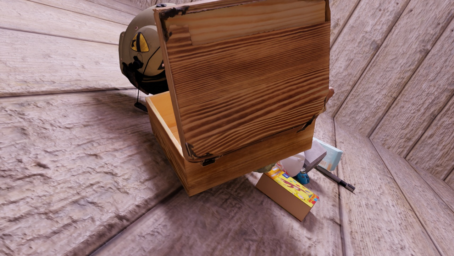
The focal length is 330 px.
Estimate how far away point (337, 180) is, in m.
1.101
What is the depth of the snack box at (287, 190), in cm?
75.5
